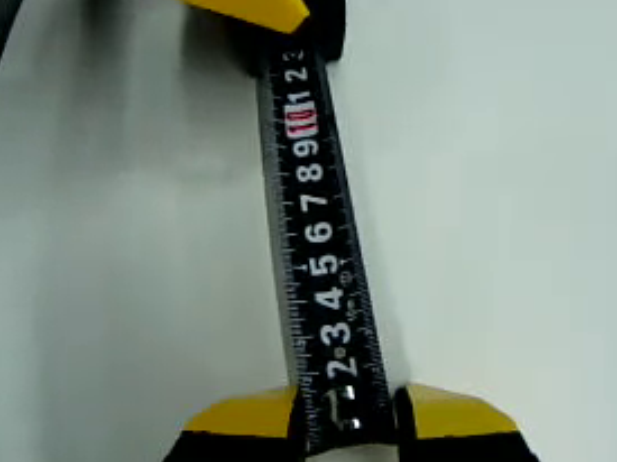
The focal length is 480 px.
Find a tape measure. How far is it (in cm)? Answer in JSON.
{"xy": [335, 359], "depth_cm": 11.6}
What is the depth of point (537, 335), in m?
0.13
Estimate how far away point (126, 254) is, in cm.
15.1
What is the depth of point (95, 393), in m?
0.13
